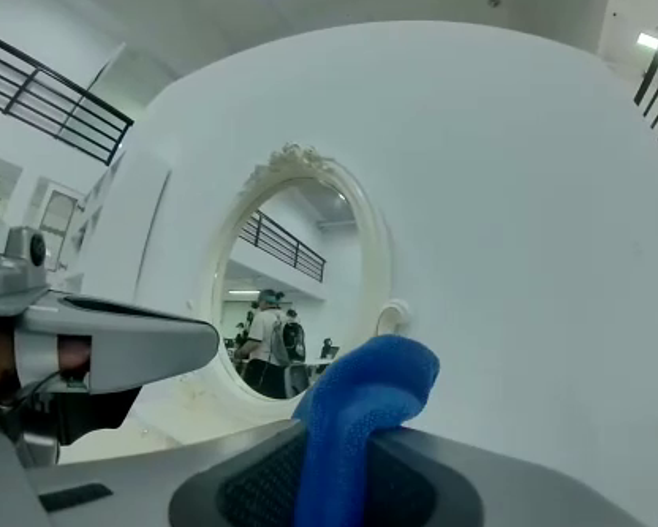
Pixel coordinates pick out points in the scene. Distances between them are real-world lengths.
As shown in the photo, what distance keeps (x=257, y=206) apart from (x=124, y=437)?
771mm

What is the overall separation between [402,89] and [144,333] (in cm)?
79.3

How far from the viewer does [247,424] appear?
17.84 inches

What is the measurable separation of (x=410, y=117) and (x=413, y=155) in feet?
0.426

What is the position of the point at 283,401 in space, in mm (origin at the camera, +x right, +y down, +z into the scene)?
(-94, 280, 434)

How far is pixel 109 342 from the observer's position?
2.98 inches

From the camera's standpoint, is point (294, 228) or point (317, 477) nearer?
point (317, 477)

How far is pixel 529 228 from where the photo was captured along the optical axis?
384 millimetres

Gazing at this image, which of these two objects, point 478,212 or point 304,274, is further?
point 304,274

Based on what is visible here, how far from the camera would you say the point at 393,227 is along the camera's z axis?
492 millimetres

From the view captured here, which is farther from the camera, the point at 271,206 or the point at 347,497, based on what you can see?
the point at 271,206

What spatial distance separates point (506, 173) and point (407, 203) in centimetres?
22.5

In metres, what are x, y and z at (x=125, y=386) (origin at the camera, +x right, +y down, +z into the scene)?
(-0.094, 0.053, 0.080)

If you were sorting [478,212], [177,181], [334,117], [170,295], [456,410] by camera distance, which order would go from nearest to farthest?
[456,410], [478,212], [334,117], [170,295], [177,181]

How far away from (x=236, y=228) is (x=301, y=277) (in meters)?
0.287

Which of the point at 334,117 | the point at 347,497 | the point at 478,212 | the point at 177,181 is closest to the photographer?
the point at 347,497

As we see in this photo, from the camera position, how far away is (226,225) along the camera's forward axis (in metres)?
0.694

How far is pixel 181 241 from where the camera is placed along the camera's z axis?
846 millimetres

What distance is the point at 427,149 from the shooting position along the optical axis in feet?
1.686

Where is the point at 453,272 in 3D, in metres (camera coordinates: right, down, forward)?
(0.232, 0.013, 0.419)

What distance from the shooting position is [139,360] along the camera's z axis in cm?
8.8

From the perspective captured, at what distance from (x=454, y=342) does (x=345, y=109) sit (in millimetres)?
674

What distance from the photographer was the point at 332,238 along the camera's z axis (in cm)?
56.0
